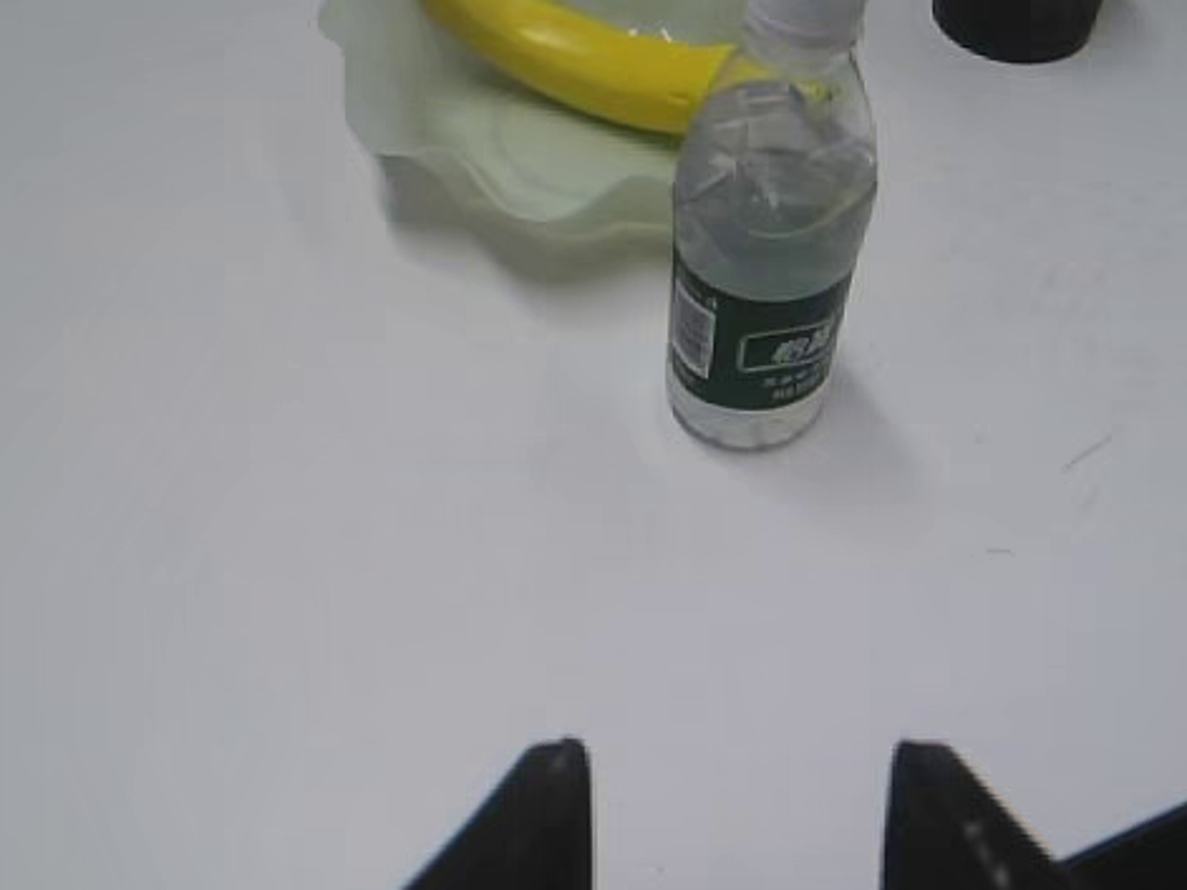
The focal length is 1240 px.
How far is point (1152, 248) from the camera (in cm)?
50.6
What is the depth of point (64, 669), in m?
0.37
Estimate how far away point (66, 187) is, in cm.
49.2
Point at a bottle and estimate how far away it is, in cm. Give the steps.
Pixel: (777, 155)
Endpoints: (678, 166), (868, 214)
Apparent size = √((868 − 678)² + (214 − 166)²) = 196 px
Physical size ≈ 5.7 cm
Distance = focal length × physical size ÷ apparent size = 1240 × 5.7 ÷ 196 = 36.1 cm
